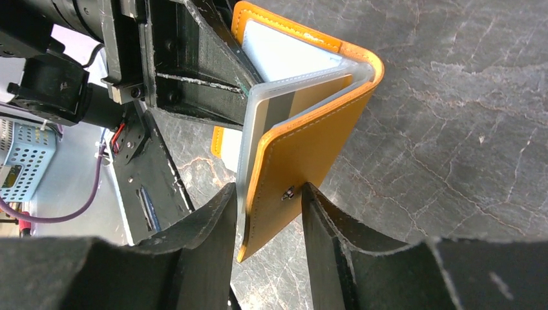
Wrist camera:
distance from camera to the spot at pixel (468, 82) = 17 cm
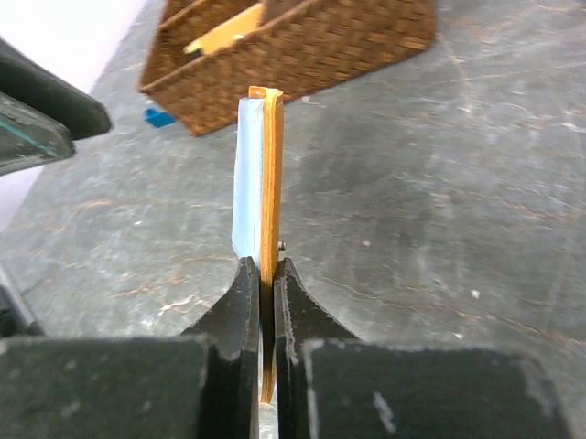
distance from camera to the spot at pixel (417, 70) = 30 cm
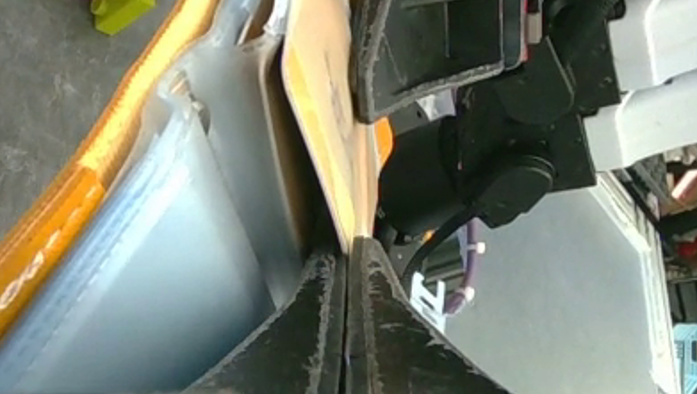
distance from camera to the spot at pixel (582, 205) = 80 cm
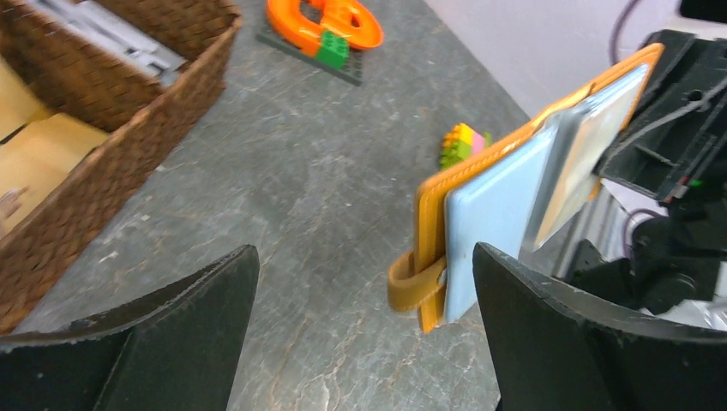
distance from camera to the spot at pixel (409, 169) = 42 cm
